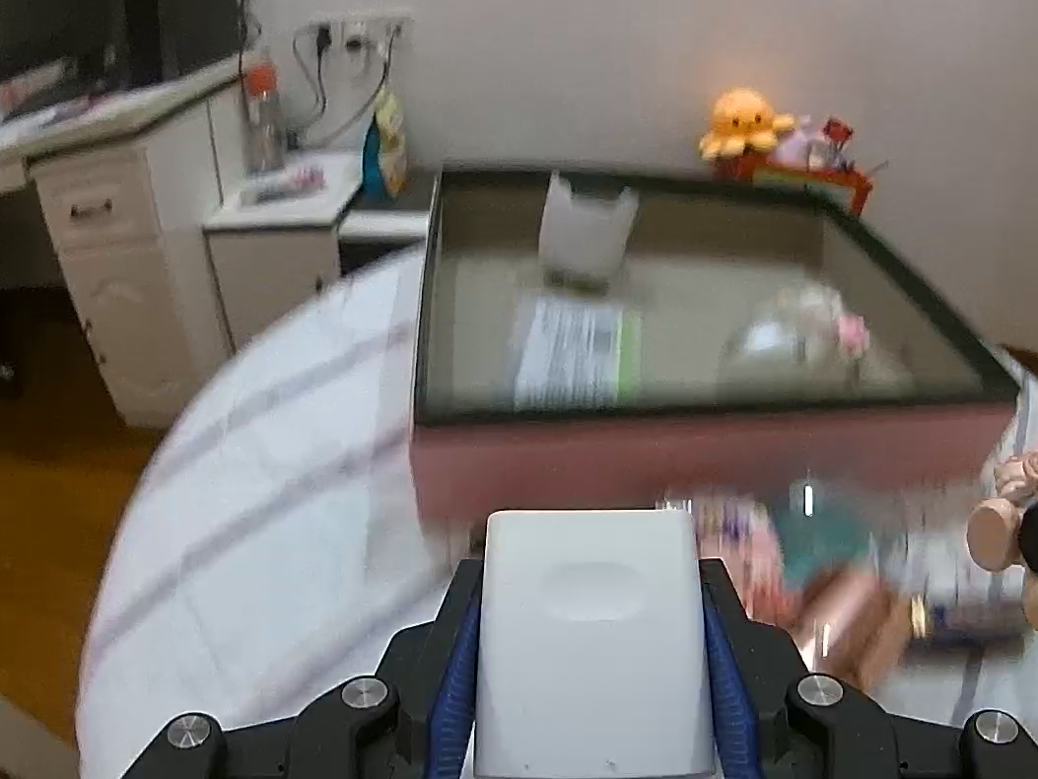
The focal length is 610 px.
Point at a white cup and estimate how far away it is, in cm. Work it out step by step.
Location: (586, 231)
Opposite edges: (540, 225), (626, 244)
Size in pixels = sqrt((626 - 540)^2 + (244 - 225)^2) = 88 px
True size ≈ 5.1 cm
Depth = focal length * true size / size in pixels = 610 * 5.1 / 88 = 35.4 cm
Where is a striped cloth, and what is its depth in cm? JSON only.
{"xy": [255, 561], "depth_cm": 19.6}
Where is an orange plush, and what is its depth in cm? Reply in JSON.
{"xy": [743, 122], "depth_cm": 113.3}
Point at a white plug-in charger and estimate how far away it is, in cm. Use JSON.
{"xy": [595, 645], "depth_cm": 9.5}
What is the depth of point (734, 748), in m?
0.075
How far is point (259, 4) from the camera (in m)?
1.011
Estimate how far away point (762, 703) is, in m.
0.075
